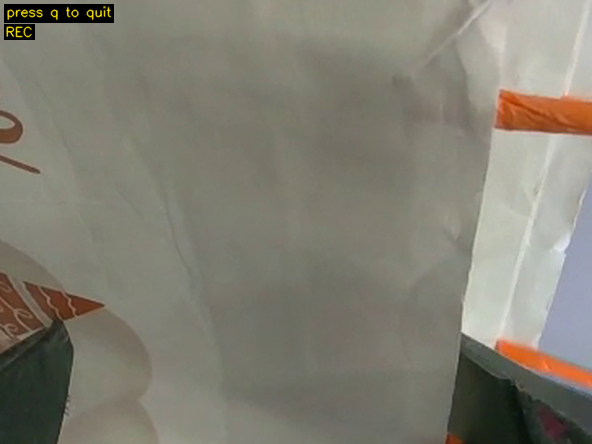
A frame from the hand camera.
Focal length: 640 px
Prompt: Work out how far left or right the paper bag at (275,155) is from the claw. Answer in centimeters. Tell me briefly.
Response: About 0.5 cm right, I think.

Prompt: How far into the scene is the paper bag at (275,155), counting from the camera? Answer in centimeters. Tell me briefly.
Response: About 10.3 cm from the camera.

